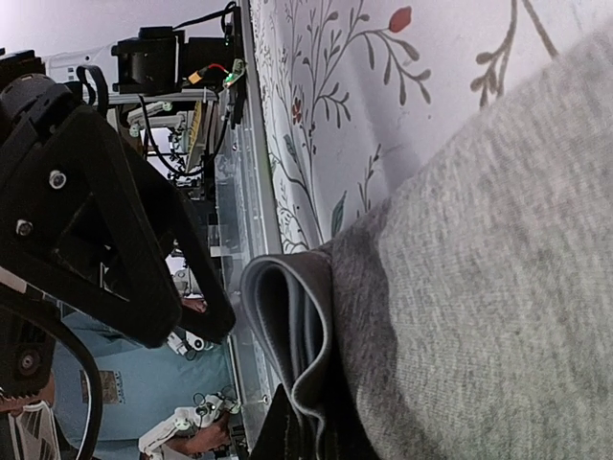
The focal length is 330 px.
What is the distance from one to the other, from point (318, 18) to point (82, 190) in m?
0.12

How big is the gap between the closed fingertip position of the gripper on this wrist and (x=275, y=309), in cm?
3.0

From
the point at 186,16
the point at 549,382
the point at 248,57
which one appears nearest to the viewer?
the point at 549,382

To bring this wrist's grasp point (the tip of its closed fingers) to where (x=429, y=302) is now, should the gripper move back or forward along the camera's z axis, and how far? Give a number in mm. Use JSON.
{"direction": "back", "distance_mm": 26}

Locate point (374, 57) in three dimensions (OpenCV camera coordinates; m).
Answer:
(0.021, -0.054, 0.093)

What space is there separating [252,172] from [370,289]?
23.6 centimetres

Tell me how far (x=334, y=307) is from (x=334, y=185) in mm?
52

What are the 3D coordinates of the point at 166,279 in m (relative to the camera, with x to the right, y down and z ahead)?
(-0.040, 0.014, 0.085)

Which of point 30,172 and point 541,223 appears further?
point 30,172

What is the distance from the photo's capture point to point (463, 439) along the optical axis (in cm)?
5.4

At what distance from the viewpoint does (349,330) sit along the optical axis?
8.8 cm

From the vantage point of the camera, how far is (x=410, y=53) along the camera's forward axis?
7.6 centimetres

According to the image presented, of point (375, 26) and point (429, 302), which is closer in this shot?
point (429, 302)

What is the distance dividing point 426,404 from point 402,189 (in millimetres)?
53

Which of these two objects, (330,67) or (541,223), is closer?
(541,223)

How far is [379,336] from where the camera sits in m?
0.08

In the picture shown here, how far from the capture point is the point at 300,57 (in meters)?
0.16

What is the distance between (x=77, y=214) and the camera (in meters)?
0.09

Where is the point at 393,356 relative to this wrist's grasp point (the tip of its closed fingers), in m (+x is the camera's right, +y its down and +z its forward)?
(0.020, -0.020, -0.018)

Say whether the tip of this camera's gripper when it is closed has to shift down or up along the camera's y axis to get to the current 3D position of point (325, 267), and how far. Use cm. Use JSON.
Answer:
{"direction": "up", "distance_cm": 4.0}

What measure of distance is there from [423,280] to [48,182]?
11.6 centimetres

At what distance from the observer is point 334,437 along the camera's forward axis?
6.4 cm

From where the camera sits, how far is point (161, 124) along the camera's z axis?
4.130ft

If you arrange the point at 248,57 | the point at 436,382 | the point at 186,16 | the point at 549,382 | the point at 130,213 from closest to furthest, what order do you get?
the point at 549,382 → the point at 436,382 → the point at 130,213 → the point at 248,57 → the point at 186,16

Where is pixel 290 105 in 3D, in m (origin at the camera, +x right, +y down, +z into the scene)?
(-0.010, -0.070, 0.179)

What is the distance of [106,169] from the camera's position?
0.278ft

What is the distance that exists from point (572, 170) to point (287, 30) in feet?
0.61
